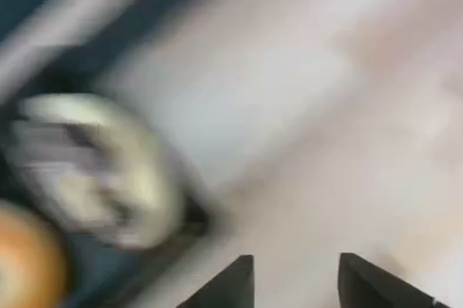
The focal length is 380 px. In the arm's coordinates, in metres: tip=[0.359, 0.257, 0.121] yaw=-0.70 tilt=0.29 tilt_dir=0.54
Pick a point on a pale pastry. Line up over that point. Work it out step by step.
Pale pastry: pixel (90, 167)
Spot straight below the gripper: (263, 219)
Error right in the image ≈ -0.081 m
Error up in the image ≈ 0.032 m
Image right, in the arm's axes = (cos(yaw), sin(yaw)) = (cos(-0.70), sin(-0.70)) = (0.765, -0.644)
Image up, in the arm's axes = (-sin(yaw), cos(yaw)) = (0.644, 0.765)
Move = error right × image right + error up × image up = -0.081 × (0.765, -0.644) + 0.032 × (0.644, 0.765) = (-0.041, 0.077) m
New position = tip + move = (0.359, 0.257) + (-0.041, 0.077) = (0.318, 0.334) m
Distance to move = √((-0.041)² + 0.077²) = 0.087 m
Lined up to begin with (within 0.02 m)? 0.087 ≥ 0.02, so no
